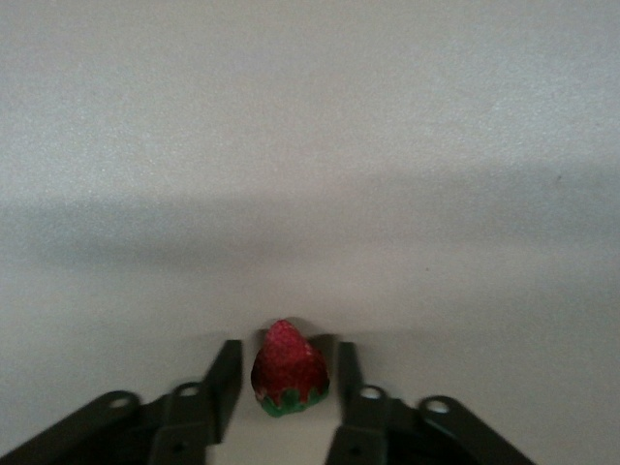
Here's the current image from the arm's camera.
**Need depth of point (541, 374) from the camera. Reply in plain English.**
The camera is 6.4 inches from point (541, 374).

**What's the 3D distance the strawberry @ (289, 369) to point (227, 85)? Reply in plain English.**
About 4.5 inches, straight-line.

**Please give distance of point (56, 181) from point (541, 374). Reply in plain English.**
Approximately 8.9 inches.

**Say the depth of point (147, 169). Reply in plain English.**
Close to 6.2 inches.

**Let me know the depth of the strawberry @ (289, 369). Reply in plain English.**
Around 5.6 inches.

